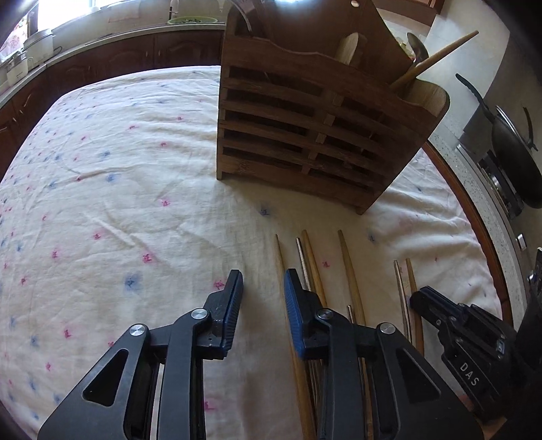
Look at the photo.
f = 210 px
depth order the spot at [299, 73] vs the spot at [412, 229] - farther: spot at [412, 229]
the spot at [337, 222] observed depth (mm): 170
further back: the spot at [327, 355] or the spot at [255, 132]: spot at [255, 132]
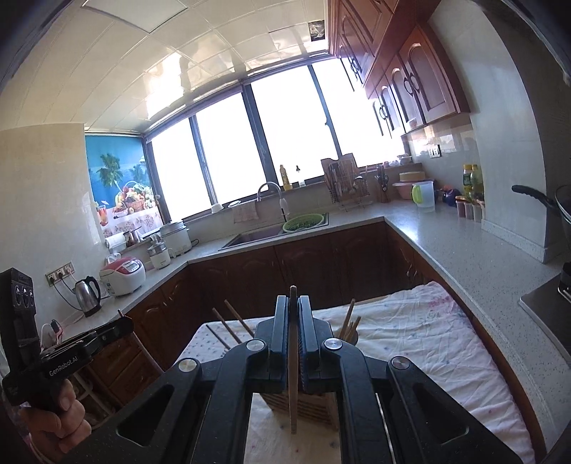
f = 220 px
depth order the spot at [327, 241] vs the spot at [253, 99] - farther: spot at [253, 99]
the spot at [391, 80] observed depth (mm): 910
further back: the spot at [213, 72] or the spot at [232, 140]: spot at [232, 140]
